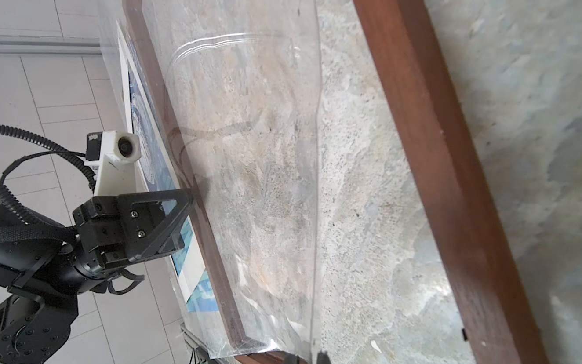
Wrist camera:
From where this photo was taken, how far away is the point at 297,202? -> around 19.0cm
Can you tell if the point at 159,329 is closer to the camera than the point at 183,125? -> no
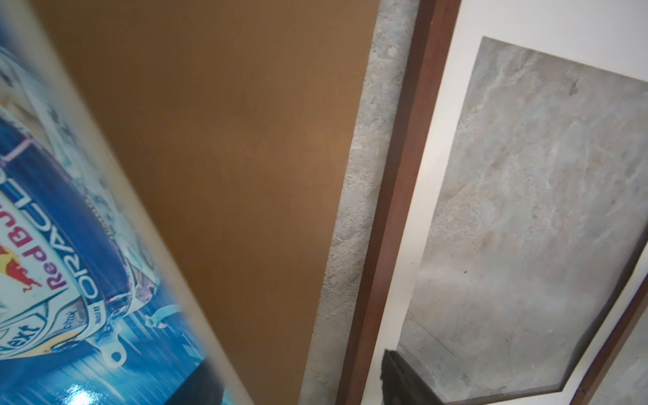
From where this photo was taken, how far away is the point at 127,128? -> around 12.3cm
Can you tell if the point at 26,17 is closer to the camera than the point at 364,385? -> yes
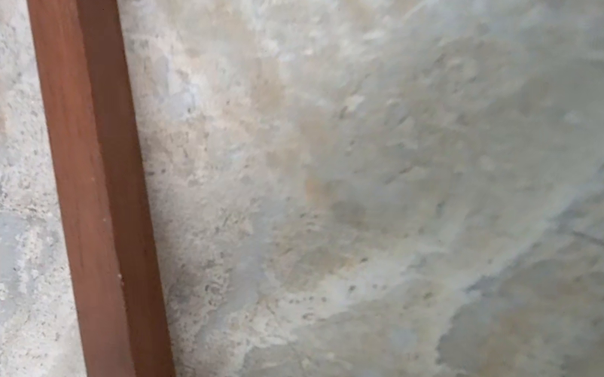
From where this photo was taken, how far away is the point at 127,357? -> around 10.0cm
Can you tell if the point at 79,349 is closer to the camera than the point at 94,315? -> no
